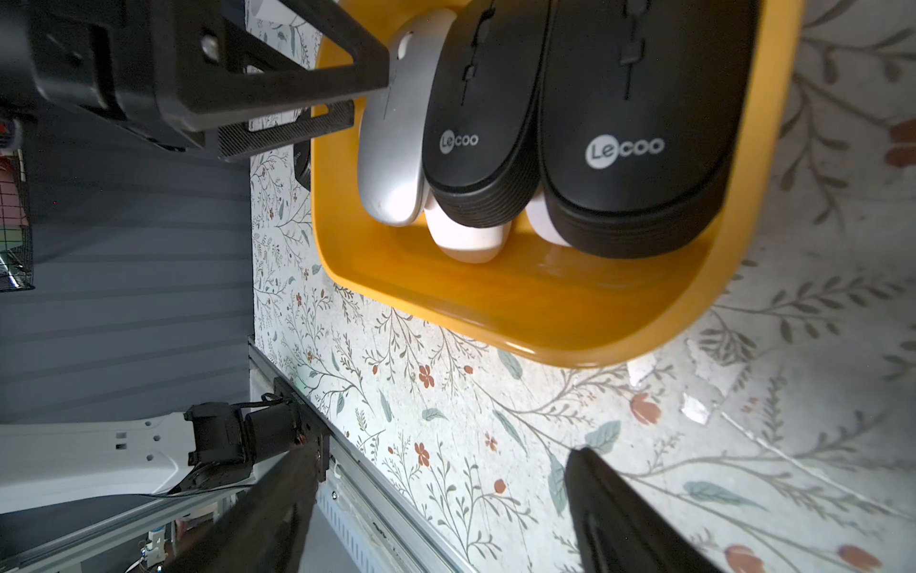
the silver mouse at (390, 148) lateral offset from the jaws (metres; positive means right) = -0.031
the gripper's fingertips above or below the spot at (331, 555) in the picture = above
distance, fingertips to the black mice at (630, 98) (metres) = 0.117
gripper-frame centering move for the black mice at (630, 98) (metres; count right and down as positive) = 0.056, -0.090
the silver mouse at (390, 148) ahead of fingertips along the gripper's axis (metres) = 0.122
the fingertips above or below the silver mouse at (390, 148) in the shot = below
